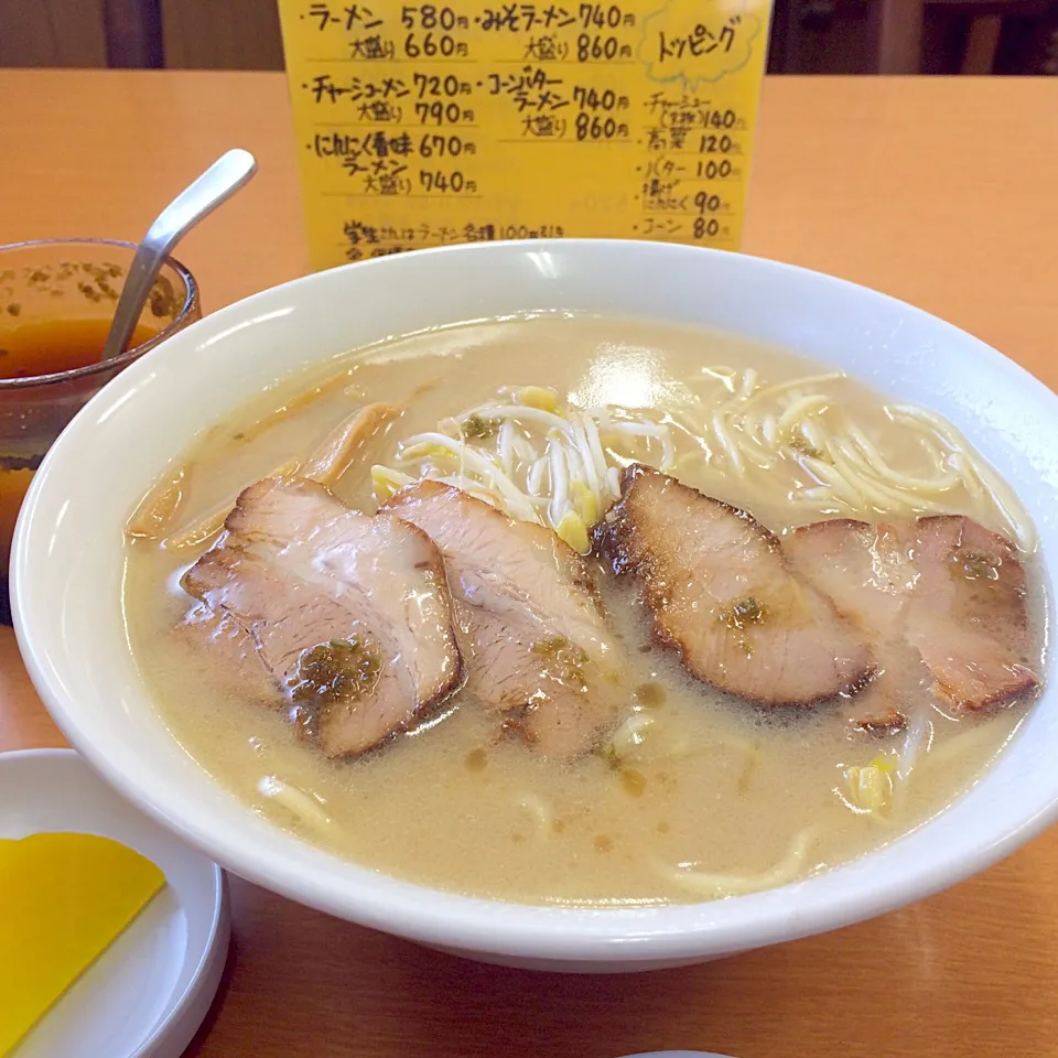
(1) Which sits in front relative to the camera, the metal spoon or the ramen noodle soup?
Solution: the ramen noodle soup
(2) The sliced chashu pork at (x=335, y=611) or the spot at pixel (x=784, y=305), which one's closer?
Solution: the sliced chashu pork at (x=335, y=611)
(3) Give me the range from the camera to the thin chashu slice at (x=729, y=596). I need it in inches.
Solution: 11.9 inches
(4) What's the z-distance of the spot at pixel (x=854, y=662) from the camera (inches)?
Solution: 11.5 inches
